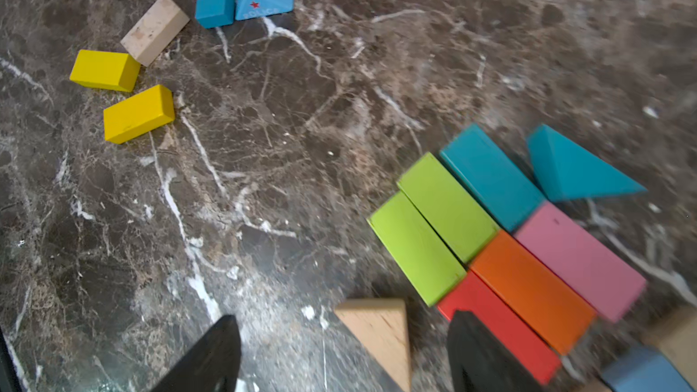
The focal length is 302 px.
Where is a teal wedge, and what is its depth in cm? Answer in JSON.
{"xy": [568, 169], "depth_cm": 16.6}
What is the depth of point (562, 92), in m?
0.204
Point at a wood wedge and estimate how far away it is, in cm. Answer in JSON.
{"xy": [379, 331], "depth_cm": 16.8}
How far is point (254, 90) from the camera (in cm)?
25.5
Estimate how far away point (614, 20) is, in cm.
20.7
